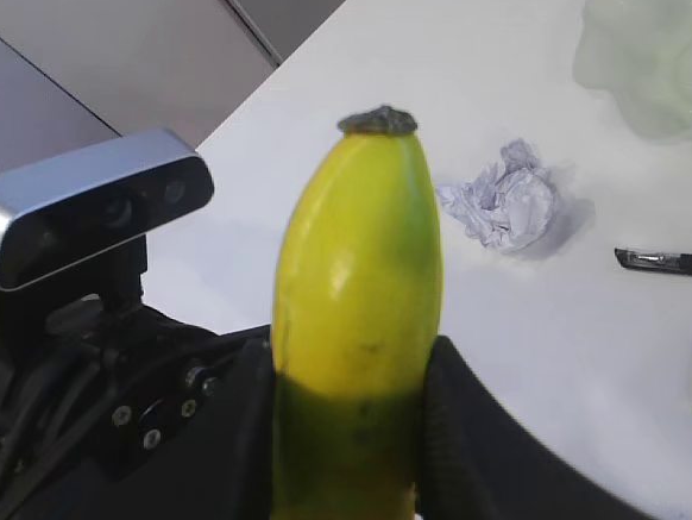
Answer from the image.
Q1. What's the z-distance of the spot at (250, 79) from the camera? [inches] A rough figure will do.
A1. The depth is 49 inches.

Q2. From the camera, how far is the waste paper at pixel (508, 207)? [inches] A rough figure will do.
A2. It's 16 inches away.

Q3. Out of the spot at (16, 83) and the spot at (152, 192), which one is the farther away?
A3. The spot at (16, 83) sits farther back.

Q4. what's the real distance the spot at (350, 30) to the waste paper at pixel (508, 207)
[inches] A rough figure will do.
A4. It's about 15 inches.

